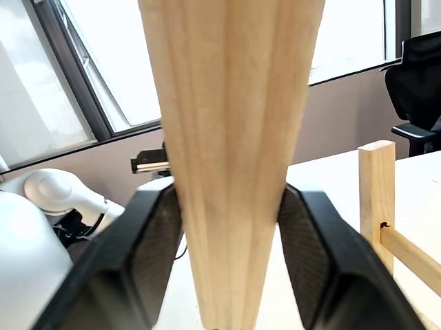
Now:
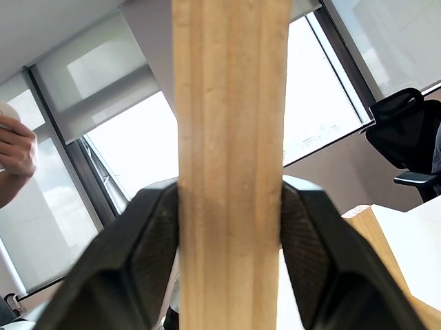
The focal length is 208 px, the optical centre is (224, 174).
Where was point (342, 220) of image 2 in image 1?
on the gripper
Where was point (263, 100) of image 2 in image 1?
moved
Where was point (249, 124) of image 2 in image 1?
moved
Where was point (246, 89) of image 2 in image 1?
moved
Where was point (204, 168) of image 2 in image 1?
moved
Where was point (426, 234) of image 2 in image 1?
[408, 184]
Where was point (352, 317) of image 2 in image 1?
on the gripper
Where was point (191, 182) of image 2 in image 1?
moved
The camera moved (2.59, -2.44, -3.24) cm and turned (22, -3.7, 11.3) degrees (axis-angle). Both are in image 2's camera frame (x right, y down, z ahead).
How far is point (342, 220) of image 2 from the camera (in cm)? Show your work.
In image 1: it moves with the camera, so can't triangulate
Estimated depth ≈ 6.4 cm
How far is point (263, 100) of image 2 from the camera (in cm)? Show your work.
In image 1: it moved, so can't triangulate
Estimated depth ≈ 7.6 cm
